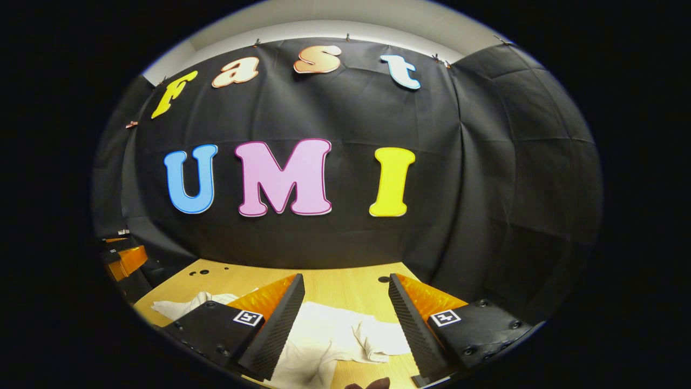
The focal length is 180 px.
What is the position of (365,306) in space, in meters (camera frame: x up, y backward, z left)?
(-0.412, -0.477, -0.064)

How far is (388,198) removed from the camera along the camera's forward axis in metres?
0.719

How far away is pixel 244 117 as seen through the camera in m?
0.587

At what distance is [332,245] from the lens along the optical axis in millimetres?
728

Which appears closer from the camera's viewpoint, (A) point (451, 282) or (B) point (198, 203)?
(B) point (198, 203)

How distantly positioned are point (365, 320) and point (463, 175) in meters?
0.845

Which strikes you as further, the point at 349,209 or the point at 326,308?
the point at 349,209

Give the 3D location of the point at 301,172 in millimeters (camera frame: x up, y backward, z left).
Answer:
(114, -645, 175)

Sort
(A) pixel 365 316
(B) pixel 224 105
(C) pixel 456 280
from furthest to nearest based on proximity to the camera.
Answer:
(C) pixel 456 280 → (B) pixel 224 105 → (A) pixel 365 316

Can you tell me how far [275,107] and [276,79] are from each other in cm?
19.0

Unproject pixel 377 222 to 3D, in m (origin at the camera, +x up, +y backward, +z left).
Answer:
(-0.119, -0.741, -0.132)

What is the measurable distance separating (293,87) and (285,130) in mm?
255

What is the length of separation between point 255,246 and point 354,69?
3.485ft

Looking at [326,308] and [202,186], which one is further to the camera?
[202,186]

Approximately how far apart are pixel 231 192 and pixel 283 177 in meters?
0.253

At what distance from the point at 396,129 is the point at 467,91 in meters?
0.639

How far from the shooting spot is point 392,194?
722 mm

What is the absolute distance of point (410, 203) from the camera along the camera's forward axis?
0.758 meters

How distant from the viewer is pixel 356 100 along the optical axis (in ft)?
2.128

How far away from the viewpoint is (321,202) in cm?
67.3

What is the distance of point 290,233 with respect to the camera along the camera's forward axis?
0.689m

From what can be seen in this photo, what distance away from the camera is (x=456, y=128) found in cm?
73.6

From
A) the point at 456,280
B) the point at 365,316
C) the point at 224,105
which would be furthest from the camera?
the point at 456,280
